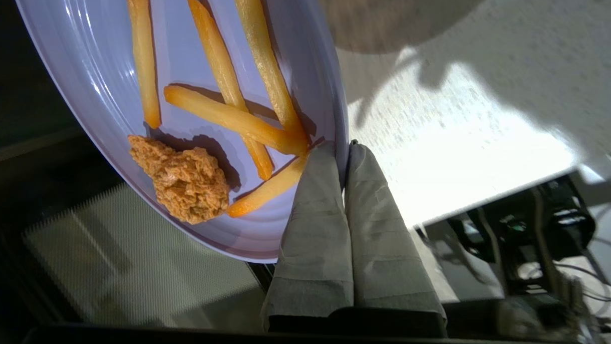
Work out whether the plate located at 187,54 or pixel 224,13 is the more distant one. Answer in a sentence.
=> Of the pair the plate located at 187,54 and pixel 224,13, the one farther out is the plate located at 187,54.
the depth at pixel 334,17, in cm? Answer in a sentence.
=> From the viewpoint of this photo, pixel 334,17 is 27 cm away.
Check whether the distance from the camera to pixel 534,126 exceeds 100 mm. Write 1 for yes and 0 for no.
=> 1
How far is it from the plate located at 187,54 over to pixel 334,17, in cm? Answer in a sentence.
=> The vector from the plate located at 187,54 to pixel 334,17 has a length of 15 cm.
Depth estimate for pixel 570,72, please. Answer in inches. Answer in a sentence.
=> In this image, the depth of pixel 570,72 is roughly 8 in.
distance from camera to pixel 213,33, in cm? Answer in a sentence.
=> From the viewpoint of this photo, pixel 213,33 is 15 cm away.
